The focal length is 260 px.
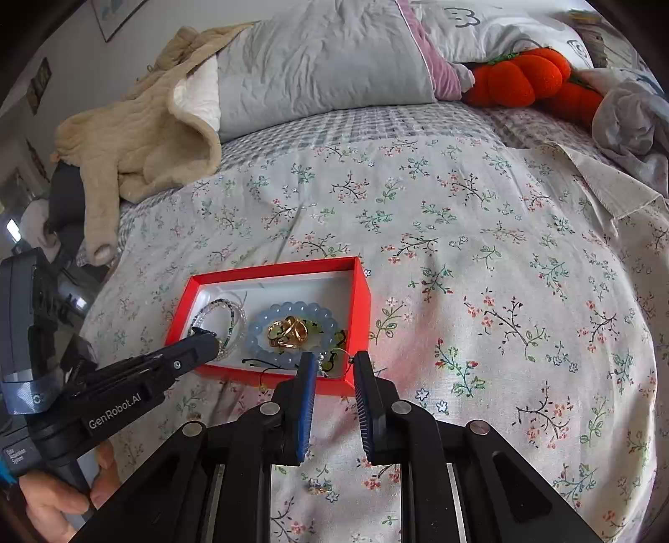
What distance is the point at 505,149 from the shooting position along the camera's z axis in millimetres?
294

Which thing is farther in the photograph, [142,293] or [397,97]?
[397,97]

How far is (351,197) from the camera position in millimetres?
341

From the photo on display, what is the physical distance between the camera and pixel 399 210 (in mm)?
307

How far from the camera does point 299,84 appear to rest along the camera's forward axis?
46.7cm

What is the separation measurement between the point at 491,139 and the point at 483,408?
0.409 metres

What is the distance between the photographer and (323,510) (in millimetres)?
137

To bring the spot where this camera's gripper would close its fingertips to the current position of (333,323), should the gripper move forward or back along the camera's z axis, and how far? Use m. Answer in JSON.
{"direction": "forward", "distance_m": 0.044}

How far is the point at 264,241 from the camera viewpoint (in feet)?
1.111

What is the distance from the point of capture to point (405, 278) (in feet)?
0.763

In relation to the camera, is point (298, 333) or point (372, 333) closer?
point (298, 333)

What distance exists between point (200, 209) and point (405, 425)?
50.4cm

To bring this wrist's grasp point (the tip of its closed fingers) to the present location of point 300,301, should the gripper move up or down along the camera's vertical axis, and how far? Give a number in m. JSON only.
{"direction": "up", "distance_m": 0.031}

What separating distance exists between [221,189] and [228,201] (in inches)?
1.41

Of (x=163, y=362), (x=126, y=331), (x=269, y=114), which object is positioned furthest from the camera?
(x=269, y=114)

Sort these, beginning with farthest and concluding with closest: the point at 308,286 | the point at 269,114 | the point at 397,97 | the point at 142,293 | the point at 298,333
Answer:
the point at 269,114 → the point at 397,97 → the point at 142,293 → the point at 308,286 → the point at 298,333

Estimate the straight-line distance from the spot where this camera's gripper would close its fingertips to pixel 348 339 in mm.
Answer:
26

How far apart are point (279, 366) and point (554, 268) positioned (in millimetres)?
265

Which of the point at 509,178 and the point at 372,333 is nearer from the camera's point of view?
the point at 372,333

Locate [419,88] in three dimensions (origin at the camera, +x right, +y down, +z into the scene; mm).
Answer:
(186, -459, 418)

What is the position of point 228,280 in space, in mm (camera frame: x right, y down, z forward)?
(-103, -13, 233)

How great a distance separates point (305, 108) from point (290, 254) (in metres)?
0.484

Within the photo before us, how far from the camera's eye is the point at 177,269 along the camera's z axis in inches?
13.98

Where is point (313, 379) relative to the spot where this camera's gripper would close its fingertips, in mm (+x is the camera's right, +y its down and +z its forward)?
(-10, -2, -29)

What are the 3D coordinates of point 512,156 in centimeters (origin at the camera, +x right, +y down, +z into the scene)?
(27.3, -21.3, 28.6)

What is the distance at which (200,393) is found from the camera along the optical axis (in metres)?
0.225

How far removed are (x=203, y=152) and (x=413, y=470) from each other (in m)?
0.666
